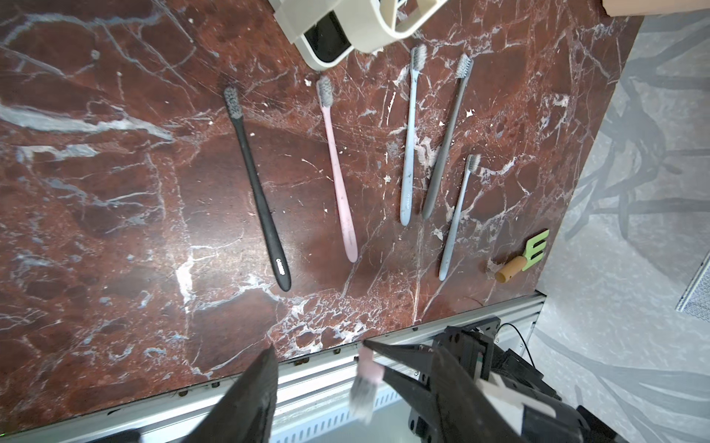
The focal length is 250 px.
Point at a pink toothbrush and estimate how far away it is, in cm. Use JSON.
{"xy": [324, 86], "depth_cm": 21.3}
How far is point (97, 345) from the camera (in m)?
0.203
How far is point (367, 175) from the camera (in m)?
0.277
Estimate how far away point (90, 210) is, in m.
0.176
